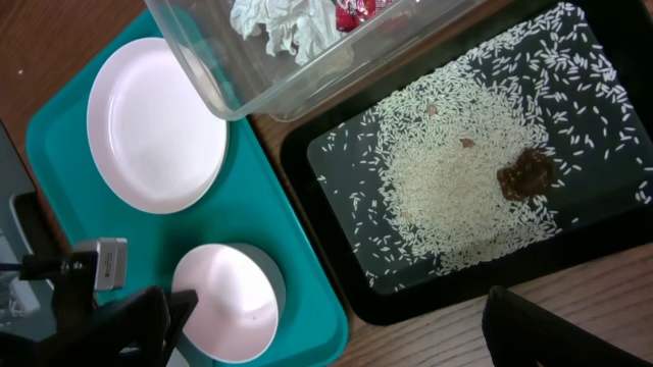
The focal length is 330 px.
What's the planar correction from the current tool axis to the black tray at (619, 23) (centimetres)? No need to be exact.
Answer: 21 to the right, 8 up
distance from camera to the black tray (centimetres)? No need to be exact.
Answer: 24
